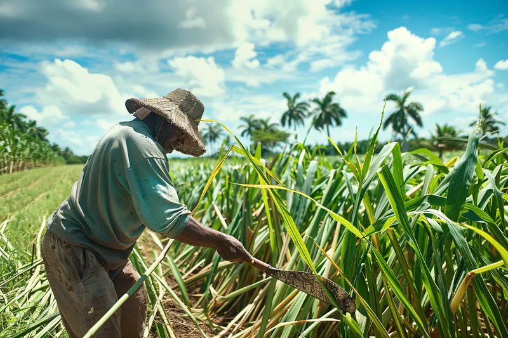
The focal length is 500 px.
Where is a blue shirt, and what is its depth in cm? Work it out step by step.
Location: (120, 196)
Edges: (90, 248), (153, 139)
Size in pixels = √((153 - 90)² + (248 - 139)²) = 126 px
Actual size ≈ 55.0 cm
Depth = focal length · actual size / size in pixels = 500 · 55.0 / 126 = 218.3 cm
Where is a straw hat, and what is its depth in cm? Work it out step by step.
Location: (176, 115)
Edges: (133, 97), (206, 149)
Size in pixels = √((206 - 133)² + (149 - 97)²) = 90 px
Actual size ≈ 42.4 cm
Depth = focal length · actual size / size in pixels = 500 · 42.4 / 90 = 235.6 cm
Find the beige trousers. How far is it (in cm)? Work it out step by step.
Location: (91, 291)
Edges: (42, 248), (142, 335)
Size in pixels = √((142 - 42)² + (335 - 248)²) = 133 px
Actual size ≈ 59.1 cm
Depth = focal length · actual size / size in pixels = 500 · 59.1 / 133 = 222.2 cm
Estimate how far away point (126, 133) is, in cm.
216.5
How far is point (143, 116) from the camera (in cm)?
238.1
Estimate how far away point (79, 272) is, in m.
2.242
